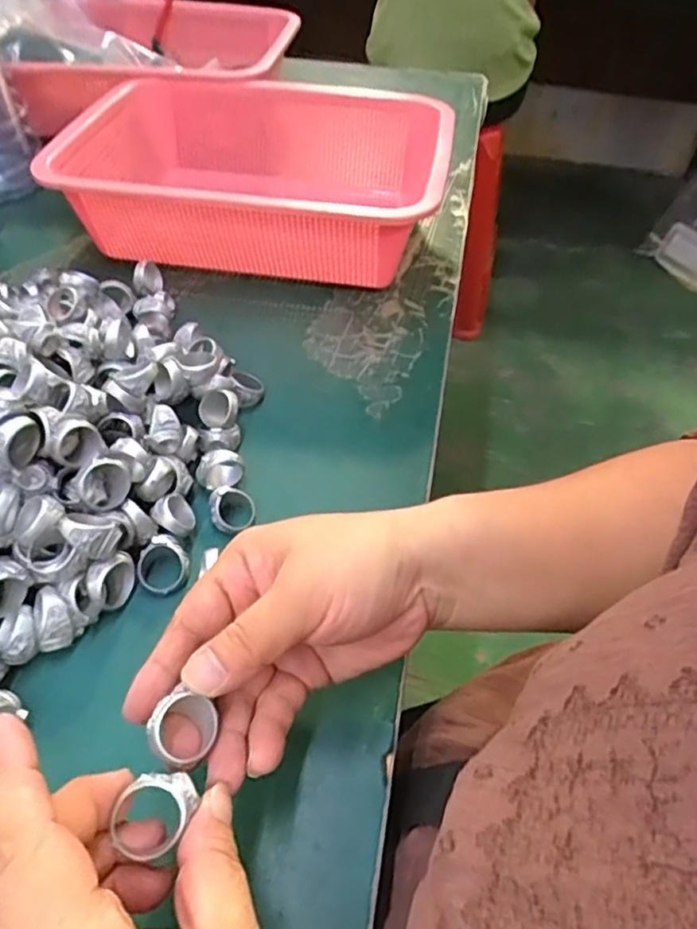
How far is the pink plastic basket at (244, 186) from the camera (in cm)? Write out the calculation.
Opposite edges: (40, 153), (443, 199)
Physical size: about 34.3 cm
Apparent size = sqrt((443 - 40)^2 + (199 - 153)^2) = 406 px
Focal length: about 630 px
Depth = focal length * physical size / apparent size = 630 * 34.3 / 406 = 53.2 cm
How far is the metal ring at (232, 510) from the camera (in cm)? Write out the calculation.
Opposite edges: (232, 486), (232, 535)
Physical size: about 2.7 cm
Apparent size = 535 - 486 = 49 px
Depth = focal length * physical size / apparent size = 630 * 2.7 / 49 = 34.7 cm
